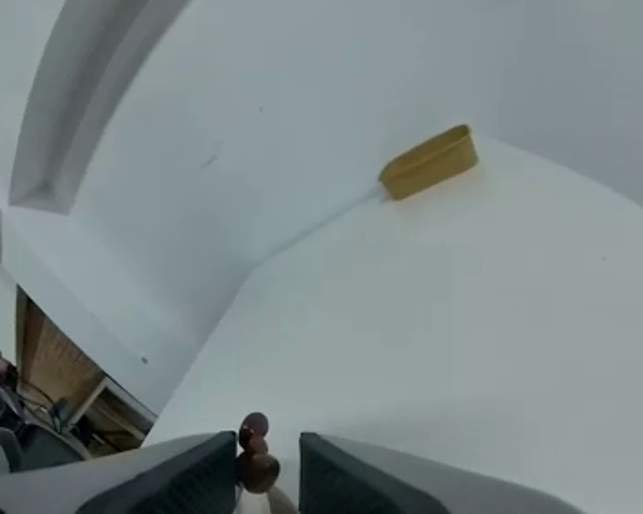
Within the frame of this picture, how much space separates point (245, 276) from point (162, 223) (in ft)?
0.978

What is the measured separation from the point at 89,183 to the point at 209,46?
0.582 metres

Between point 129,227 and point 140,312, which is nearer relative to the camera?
point 129,227

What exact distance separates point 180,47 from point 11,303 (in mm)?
1763

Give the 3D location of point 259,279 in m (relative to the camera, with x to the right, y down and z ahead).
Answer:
(-0.142, 0.051, 0.625)

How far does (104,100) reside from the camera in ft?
1.836

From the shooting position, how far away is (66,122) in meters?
0.585

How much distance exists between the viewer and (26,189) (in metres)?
0.614

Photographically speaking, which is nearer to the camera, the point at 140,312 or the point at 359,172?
the point at 359,172

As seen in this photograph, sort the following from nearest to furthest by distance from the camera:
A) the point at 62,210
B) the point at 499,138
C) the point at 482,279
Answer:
the point at 482,279, the point at 499,138, the point at 62,210

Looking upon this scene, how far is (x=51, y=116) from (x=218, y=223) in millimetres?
606

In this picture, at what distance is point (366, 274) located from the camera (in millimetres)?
362

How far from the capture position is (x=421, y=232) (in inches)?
14.28

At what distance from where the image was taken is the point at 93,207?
2.400 ft

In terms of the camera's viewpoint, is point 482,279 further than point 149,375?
No

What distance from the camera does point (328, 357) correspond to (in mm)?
271

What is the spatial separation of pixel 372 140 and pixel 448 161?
0.601ft

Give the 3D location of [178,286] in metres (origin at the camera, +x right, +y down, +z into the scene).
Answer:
(-0.479, 0.093, 0.834)

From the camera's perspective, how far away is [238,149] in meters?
0.600

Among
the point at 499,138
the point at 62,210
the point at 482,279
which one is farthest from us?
the point at 62,210

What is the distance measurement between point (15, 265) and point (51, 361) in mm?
1629

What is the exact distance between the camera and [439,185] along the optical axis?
441mm

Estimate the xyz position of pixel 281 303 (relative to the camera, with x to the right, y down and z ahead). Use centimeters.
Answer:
(-6.5, 7.6, 44.4)
